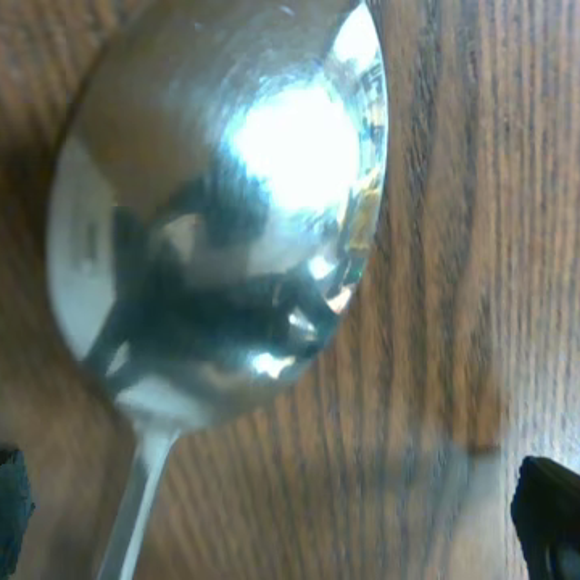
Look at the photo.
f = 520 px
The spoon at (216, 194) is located 0.05 meters from the end effector's fingertips.
